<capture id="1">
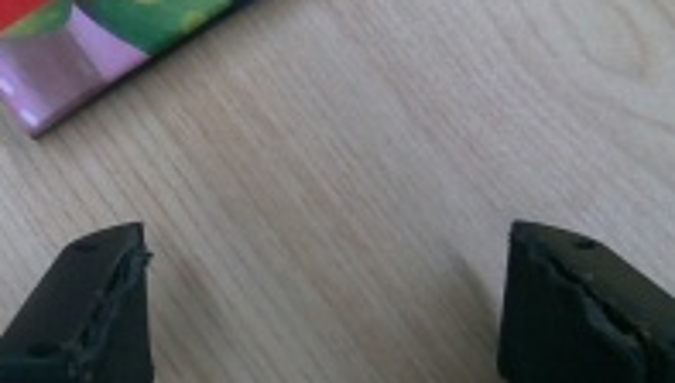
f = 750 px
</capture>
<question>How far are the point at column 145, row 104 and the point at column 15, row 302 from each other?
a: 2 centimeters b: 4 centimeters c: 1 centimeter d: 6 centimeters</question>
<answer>b: 4 centimeters</answer>
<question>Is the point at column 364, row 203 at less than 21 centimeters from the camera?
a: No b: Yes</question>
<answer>b: Yes</answer>
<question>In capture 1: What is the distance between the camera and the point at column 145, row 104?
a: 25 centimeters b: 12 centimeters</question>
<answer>b: 12 centimeters</answer>
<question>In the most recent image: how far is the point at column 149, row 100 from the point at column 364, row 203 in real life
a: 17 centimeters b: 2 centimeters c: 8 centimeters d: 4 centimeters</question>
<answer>d: 4 centimeters</answer>
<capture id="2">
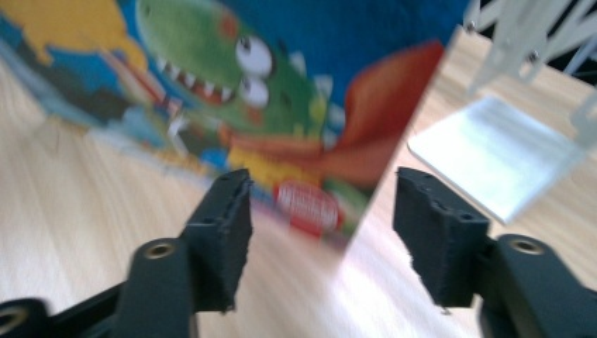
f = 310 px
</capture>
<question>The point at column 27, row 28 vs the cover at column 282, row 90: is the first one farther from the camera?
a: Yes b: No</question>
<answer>a: Yes</answer>
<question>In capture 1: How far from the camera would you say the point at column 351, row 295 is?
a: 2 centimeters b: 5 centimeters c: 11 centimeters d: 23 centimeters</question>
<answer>c: 11 centimeters</answer>
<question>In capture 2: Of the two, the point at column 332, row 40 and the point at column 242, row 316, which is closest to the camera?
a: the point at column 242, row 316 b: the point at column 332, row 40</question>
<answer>b: the point at column 332, row 40</answer>
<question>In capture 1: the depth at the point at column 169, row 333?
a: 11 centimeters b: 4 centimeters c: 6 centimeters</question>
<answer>a: 11 centimeters</answer>
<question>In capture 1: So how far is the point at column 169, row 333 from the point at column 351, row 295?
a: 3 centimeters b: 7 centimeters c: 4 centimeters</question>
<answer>a: 3 centimeters</answer>
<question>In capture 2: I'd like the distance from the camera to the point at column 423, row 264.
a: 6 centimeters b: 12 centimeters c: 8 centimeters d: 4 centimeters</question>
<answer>c: 8 centimeters</answer>
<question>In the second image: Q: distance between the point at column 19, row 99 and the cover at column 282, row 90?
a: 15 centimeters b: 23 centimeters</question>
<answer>b: 23 centimeters</answer>
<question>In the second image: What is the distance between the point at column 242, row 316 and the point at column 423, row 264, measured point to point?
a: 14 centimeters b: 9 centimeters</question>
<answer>b: 9 centimeters</answer>
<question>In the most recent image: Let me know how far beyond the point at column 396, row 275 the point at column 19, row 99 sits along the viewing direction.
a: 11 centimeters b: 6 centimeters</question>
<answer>b: 6 centimeters</answer>
